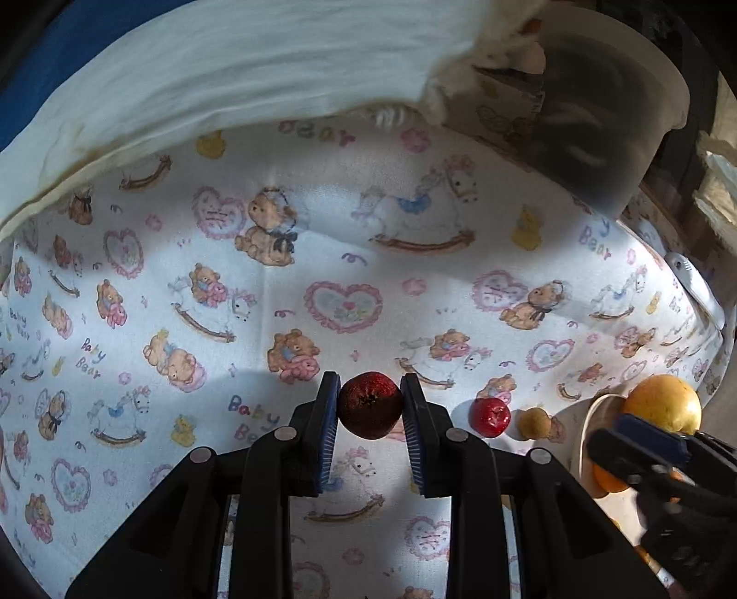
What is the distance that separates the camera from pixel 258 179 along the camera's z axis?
94 millimetres

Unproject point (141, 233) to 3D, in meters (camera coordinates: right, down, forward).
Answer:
(-0.117, -0.038, 0.108)

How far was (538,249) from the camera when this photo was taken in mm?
104

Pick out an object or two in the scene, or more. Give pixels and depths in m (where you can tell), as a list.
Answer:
- cream folded fabric [230, 69]
- dark container [593, 129]
- dark red fruit [370, 404]: 0.107 m
- baby-bear printed cloth [322, 258]: 0.117 m

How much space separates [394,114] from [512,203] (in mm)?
56

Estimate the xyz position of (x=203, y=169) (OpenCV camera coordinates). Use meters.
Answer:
(-0.066, -0.056, 0.091)

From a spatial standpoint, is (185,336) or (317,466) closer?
(317,466)

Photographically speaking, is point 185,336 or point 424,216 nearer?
point 424,216

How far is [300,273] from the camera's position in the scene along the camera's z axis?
122mm

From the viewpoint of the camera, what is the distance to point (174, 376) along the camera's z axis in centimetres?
13.8

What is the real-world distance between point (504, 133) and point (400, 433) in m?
0.210

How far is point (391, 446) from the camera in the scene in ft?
0.478

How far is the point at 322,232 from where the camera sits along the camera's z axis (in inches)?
4.26

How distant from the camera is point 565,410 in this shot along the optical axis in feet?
0.596

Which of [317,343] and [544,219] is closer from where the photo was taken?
[544,219]

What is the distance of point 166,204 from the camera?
0.328ft

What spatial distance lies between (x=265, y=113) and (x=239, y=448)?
152mm

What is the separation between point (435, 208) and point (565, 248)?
0.065 metres
